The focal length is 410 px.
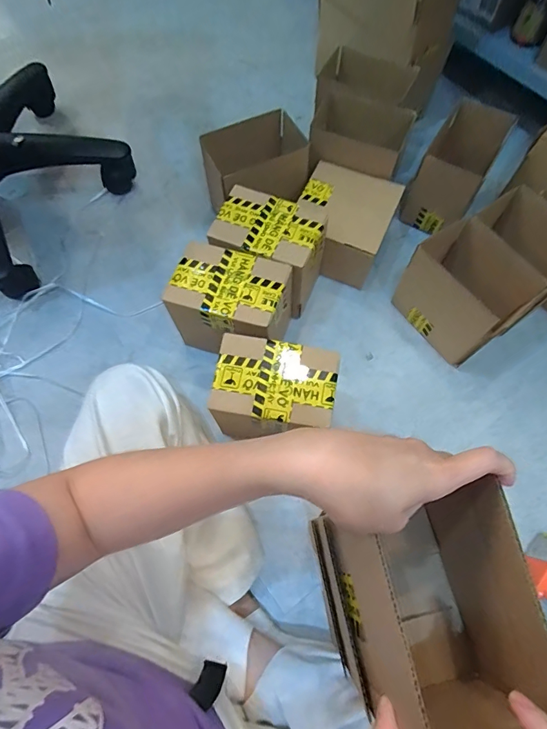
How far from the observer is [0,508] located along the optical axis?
0.857ft

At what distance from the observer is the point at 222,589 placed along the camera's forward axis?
495mm

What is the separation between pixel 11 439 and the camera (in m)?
0.65

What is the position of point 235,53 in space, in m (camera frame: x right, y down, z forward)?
(-0.092, -0.745, 0.988)

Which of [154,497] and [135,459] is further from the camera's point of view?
[135,459]

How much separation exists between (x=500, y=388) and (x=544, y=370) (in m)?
0.09

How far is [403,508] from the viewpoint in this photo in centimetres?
23.7

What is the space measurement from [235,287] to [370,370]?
0.27 meters

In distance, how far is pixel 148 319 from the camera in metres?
0.71

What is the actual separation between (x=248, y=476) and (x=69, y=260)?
0.67 meters

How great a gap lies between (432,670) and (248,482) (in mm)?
266

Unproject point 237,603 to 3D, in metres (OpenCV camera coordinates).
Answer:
(-0.045, 0.297, 0.513)

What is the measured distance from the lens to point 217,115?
926 mm

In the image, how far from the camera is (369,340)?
69.8cm

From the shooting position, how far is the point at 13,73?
31.44 inches

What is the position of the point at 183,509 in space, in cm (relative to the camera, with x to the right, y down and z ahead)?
(-6.2, 10.0, 28.2)

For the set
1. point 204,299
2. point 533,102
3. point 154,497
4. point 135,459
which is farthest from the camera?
point 533,102

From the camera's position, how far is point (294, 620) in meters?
0.55

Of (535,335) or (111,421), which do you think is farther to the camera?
(535,335)

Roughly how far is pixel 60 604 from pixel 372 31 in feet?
3.20

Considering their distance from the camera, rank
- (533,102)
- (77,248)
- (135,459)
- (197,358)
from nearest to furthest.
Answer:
(135,459) → (197,358) → (77,248) → (533,102)

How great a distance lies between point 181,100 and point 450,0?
57.0cm

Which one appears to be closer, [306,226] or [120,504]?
[120,504]
